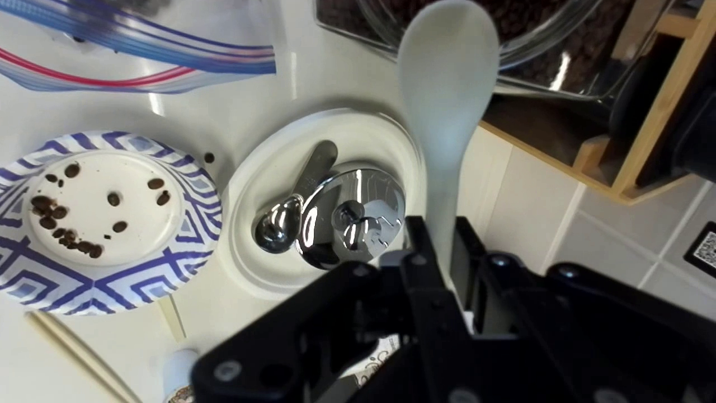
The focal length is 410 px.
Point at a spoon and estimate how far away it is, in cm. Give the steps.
Pixel: (277, 228)
Opposite edges: (265, 250), (319, 142)
Span in pixels = sqrt((319 - 265)^2 + (250 - 142)^2) = 121 px
Physical span: about 11.0 cm
Depth = focal length * physical span / span in pixels = 410 * 11.0 / 121 = 37.3 cm
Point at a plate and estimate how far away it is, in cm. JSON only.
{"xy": [65, 279], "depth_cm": 30.3}
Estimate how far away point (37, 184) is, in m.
0.274
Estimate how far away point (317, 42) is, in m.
0.329
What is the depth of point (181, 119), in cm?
30.4
